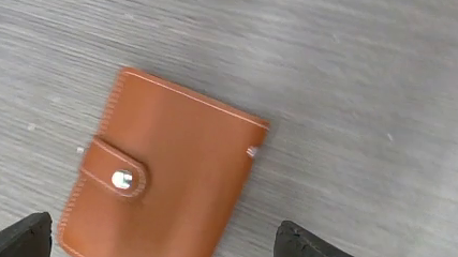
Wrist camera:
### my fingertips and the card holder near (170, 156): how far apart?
6.5 cm

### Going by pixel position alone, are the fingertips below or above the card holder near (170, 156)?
below

